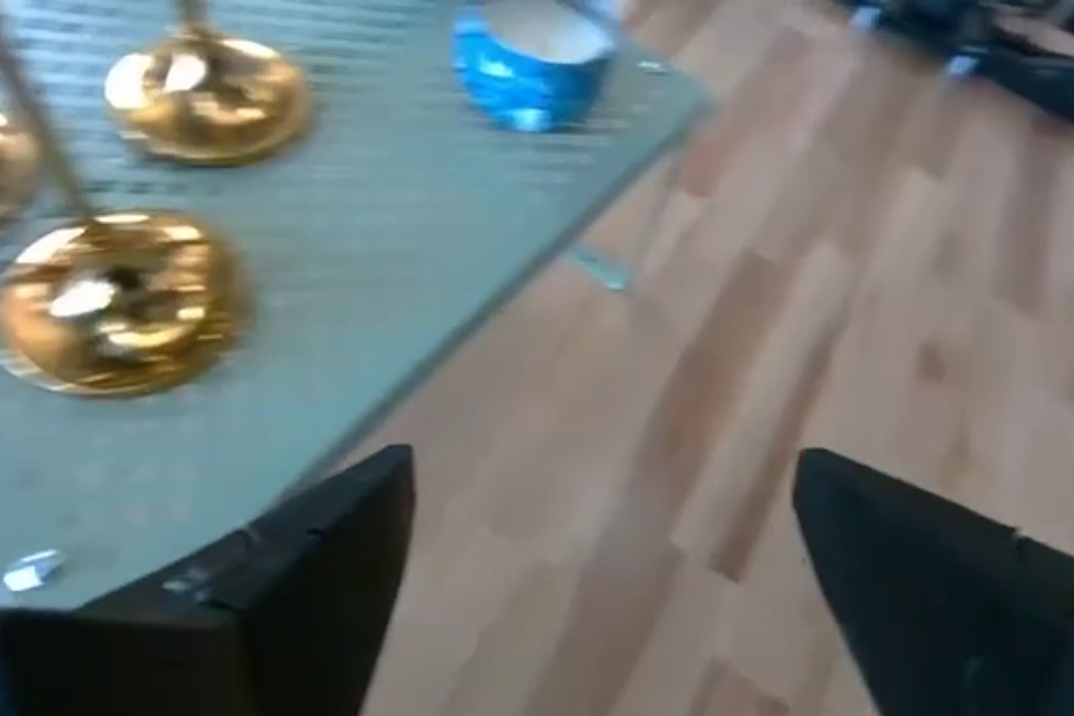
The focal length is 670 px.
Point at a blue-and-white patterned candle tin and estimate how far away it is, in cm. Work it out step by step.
Pixel: (531, 44)
Edges: (456, 65), (607, 65)
Apparent size = 607 − 456 = 151 px
Actual size ≈ 5.9 cm
Depth = focal length × actual size ÷ apparent size = 670 × 5.9 ÷ 151 = 26.2 cm
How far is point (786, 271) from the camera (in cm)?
47.9
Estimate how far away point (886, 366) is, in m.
0.454
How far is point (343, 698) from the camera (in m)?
0.080
